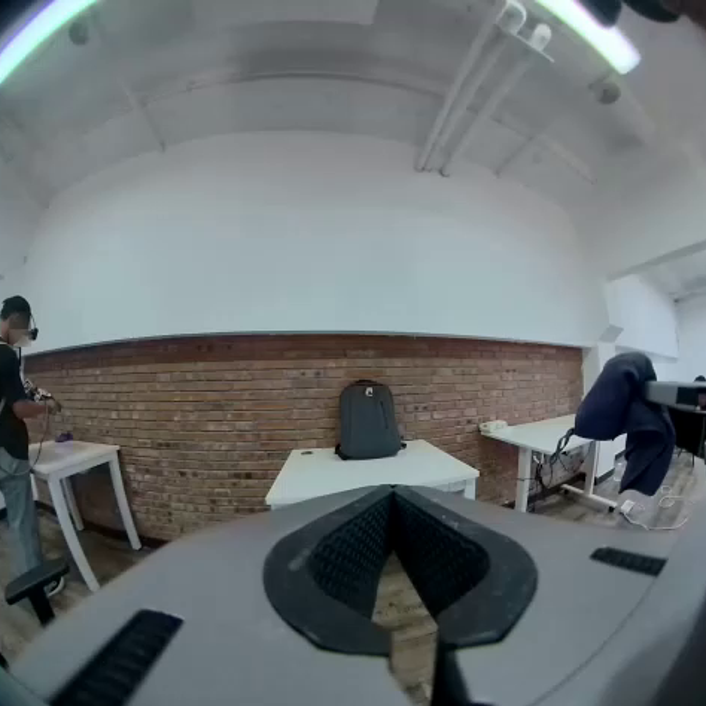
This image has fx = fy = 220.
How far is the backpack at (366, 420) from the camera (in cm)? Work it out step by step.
True size ≈ 27.2 cm
Opposite edges: (340, 420), (395, 420)
Size in the image = 395 − 340 = 55 px
Depth = focal length × true size ÷ size in the image = 220 × 27.2 ÷ 55 = 108.8 cm
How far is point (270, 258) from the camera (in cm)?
106.0
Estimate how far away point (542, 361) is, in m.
1.664
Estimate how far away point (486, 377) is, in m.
1.516
